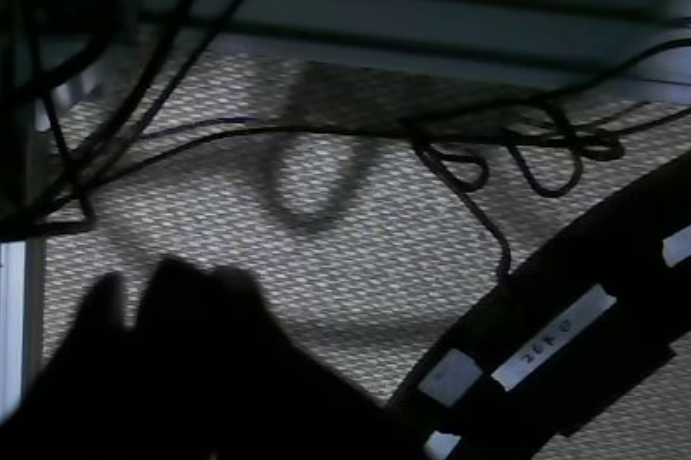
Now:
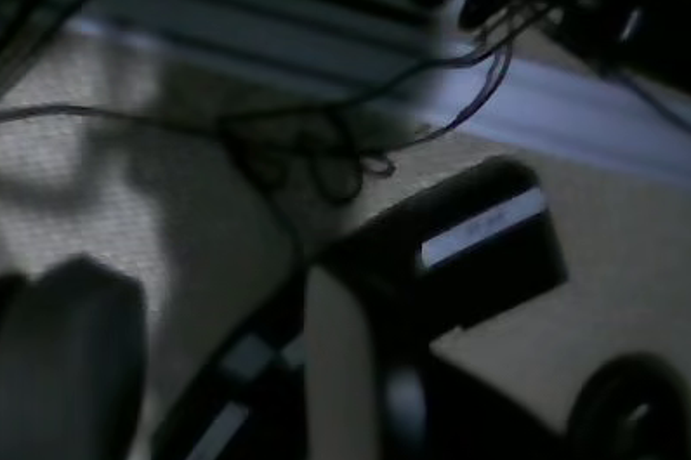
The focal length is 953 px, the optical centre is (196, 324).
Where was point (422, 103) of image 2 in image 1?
[665, 80]
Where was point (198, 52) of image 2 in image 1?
[375, 51]
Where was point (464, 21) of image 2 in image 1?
out of view
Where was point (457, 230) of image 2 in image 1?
out of view
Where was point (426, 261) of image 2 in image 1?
[670, 258]
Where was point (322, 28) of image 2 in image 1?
out of view
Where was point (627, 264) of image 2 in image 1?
out of view
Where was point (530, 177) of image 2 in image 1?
out of view
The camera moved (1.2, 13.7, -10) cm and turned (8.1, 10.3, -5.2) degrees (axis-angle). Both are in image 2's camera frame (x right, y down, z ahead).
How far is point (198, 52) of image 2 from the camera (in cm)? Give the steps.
Same point in image 1: (375, 51)
Lens distortion: small
Without the rotation = (375, 51) rotated by (-8.1, -10.3, 5.2) degrees = (216, 205)
Shift in y = 205 - 52 = 153 px
Pixels from centre = 205 - 324 = -119 px
Depth = (focal length * move down - pixels from centre * move ahead) / shift = (953 * 13.7 - (-119) * (-10)) / 153 = (13056.1 - 1190) / 153 = 11866.1 / 153 = 77.6 cm
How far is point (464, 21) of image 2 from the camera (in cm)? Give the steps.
Same point in image 1: out of view, so can't triangulate
Estimated depth ≈ 77.7 cm
